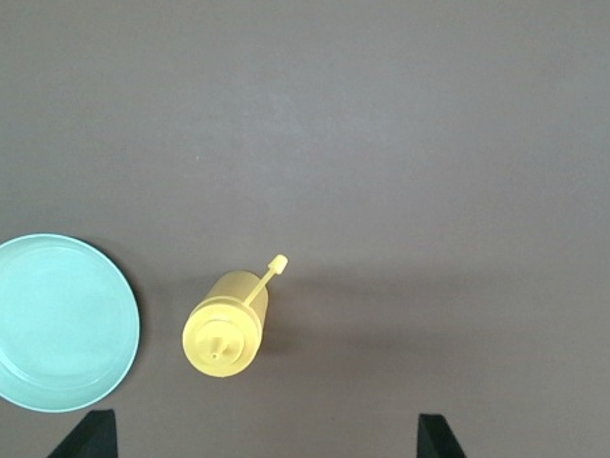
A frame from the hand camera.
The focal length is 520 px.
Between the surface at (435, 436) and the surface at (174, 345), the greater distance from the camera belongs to the surface at (174, 345).
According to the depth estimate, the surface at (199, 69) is 558 mm from the camera.
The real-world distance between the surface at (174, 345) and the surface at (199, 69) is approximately 307 mm.
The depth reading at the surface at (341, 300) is 573 mm.
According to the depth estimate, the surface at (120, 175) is 567 mm from the camera.
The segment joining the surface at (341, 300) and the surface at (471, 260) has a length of 151 mm.
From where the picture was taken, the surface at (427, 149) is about 561 mm away.
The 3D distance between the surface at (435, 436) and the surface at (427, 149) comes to 463 mm.
